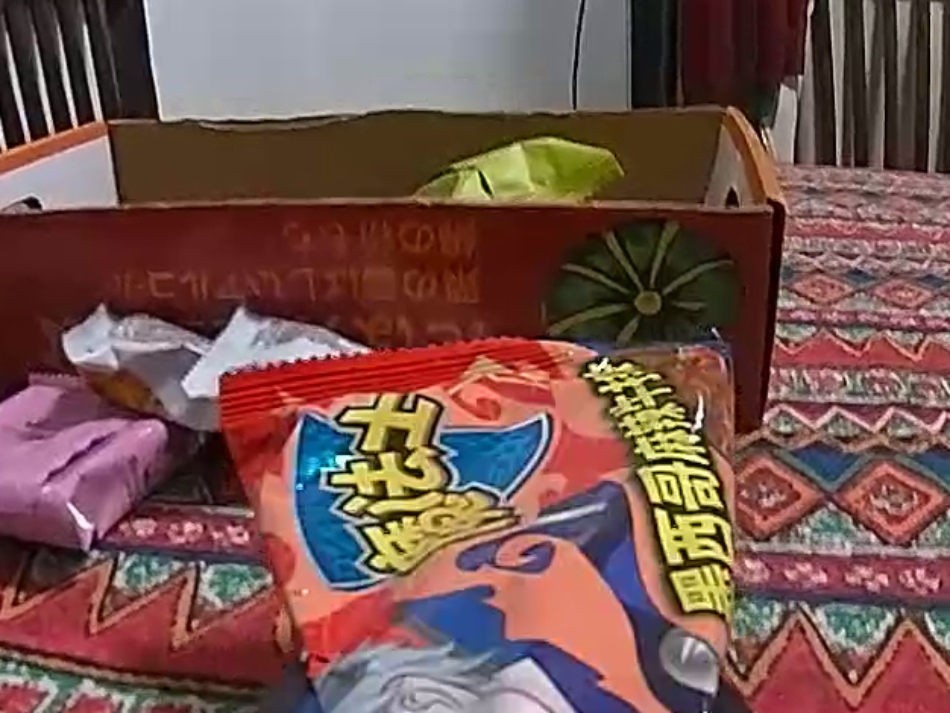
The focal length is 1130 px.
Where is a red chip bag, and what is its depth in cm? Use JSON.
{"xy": [497, 530], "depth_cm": 15.4}
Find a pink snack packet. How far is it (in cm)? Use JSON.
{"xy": [49, 468], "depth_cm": 28.0}
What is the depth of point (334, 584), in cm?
15.3
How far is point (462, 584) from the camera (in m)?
0.142
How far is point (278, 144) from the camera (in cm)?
55.6
